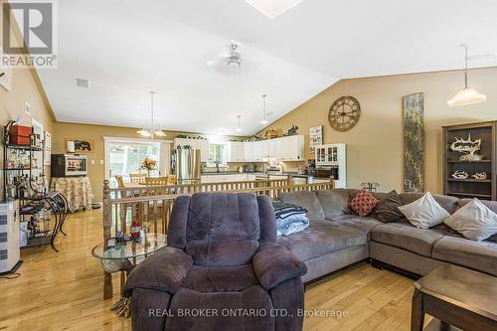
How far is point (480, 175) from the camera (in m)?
3.623
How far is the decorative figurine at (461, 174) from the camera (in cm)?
383.2
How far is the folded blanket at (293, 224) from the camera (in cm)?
265.2
